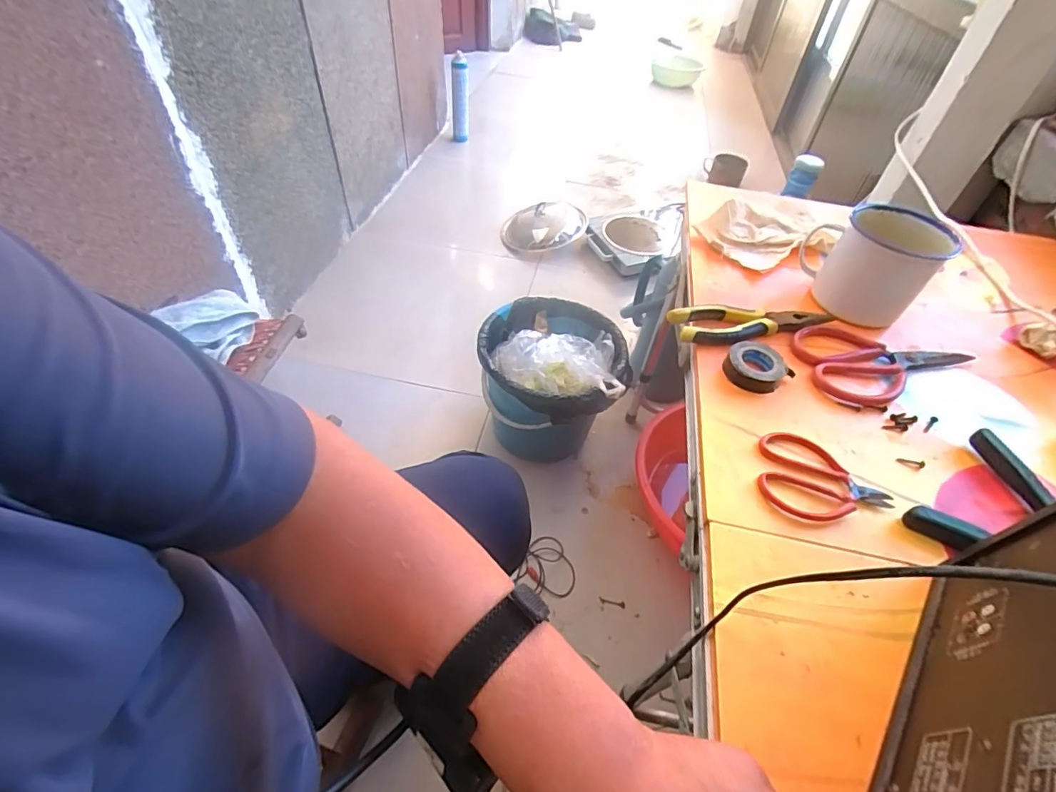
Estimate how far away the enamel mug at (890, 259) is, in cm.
54.1
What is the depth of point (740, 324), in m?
0.516
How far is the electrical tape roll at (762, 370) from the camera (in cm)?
47.9
